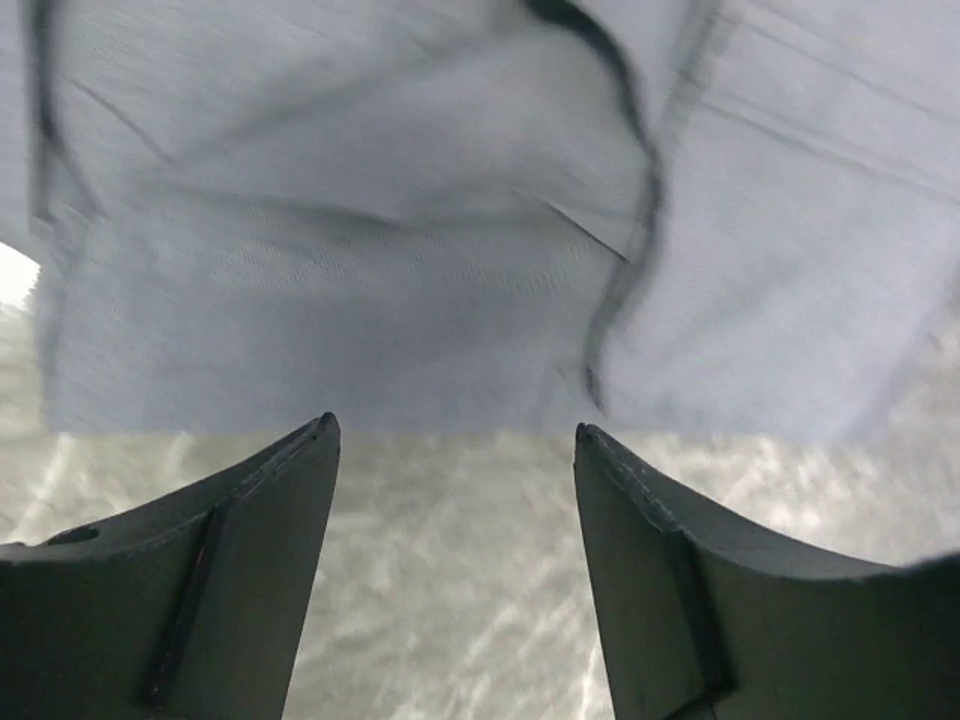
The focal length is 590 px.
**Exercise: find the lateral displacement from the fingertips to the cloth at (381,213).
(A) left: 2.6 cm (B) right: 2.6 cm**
A

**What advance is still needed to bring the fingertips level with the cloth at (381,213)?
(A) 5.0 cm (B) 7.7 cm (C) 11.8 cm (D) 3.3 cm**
B

